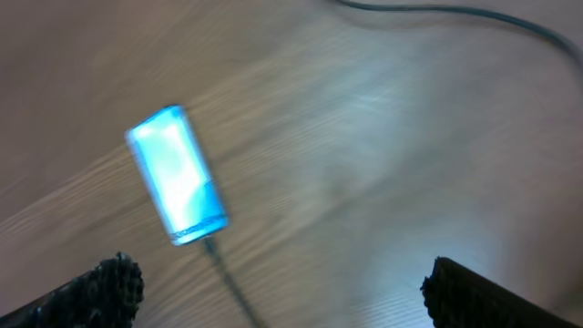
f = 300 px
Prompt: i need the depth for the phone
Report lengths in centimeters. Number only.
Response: 35.9

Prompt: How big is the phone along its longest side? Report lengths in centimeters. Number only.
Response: 15.9

